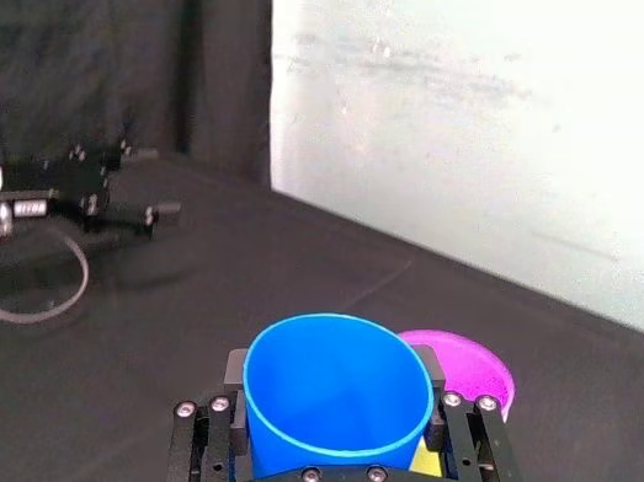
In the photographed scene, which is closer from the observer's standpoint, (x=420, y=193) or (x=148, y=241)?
(x=148, y=241)

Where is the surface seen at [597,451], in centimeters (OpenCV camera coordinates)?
(17.5, 13.5, 30.9)

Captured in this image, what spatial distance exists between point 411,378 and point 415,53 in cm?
73.5

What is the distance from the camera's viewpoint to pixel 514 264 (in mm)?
780

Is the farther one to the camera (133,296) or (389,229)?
(389,229)

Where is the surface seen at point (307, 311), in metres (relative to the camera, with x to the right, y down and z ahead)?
(-0.014, 0.063, 0.431)

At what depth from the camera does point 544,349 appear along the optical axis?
0.403 meters

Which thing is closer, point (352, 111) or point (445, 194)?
point (445, 194)

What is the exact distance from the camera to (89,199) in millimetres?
367

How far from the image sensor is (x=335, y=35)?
901 millimetres

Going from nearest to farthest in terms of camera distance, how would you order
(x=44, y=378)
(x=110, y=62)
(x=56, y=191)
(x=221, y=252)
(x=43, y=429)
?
(x=43, y=429) → (x=44, y=378) → (x=56, y=191) → (x=221, y=252) → (x=110, y=62)

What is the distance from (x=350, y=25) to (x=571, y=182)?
0.462 meters

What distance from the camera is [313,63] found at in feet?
3.129

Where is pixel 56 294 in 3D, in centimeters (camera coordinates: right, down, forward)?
(-24.1, 4.9, 42.6)

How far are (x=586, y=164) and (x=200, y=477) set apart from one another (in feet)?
2.236

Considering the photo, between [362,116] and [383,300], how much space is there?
1.754 feet

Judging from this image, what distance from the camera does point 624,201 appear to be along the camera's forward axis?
0.650m

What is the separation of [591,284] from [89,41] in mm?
842

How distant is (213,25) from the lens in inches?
34.18

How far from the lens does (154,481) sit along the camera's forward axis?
0.867ft

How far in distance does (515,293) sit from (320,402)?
348 mm

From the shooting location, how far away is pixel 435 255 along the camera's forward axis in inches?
21.55

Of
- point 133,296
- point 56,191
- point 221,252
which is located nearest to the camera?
point 56,191
